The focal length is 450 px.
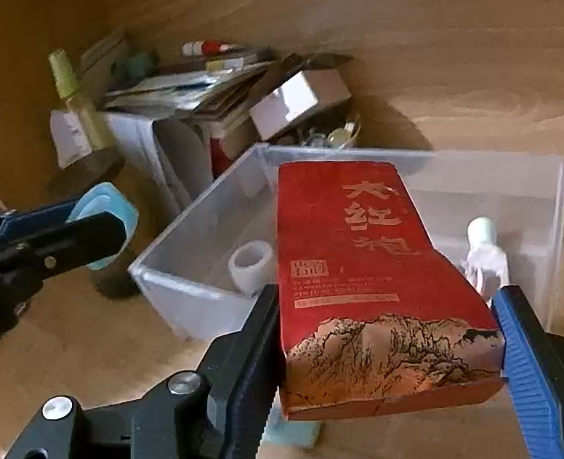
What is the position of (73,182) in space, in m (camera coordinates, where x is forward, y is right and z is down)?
(0.364, -0.186, -0.036)

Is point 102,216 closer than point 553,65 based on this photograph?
Yes

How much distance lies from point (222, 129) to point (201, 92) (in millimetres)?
46

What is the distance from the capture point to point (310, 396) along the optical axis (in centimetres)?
9.8

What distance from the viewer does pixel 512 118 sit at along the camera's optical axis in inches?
14.20

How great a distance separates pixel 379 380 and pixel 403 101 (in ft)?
1.194

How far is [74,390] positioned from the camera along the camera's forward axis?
1.091ft

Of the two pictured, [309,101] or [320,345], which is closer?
[320,345]

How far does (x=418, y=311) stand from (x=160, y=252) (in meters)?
0.241

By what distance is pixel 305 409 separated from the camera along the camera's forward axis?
9.9 centimetres

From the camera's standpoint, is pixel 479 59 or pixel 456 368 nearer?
pixel 456 368

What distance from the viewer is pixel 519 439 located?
0.638 feet

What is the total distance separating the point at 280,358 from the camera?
0.334 ft

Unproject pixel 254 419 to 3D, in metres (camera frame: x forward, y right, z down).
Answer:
(0.084, -0.007, 0.038)

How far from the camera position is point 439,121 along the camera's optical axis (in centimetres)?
40.3

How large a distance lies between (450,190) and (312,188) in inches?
6.56

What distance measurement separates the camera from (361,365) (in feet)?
0.322

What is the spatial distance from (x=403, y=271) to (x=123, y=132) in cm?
35.4

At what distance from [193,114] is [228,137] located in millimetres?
43

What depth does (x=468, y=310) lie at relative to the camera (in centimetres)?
10.5

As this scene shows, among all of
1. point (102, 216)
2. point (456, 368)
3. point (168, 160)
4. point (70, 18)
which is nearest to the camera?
point (456, 368)

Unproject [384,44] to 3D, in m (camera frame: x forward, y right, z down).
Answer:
(0.385, 0.091, -0.172)

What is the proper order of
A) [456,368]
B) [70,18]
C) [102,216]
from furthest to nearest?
[70,18] > [102,216] > [456,368]
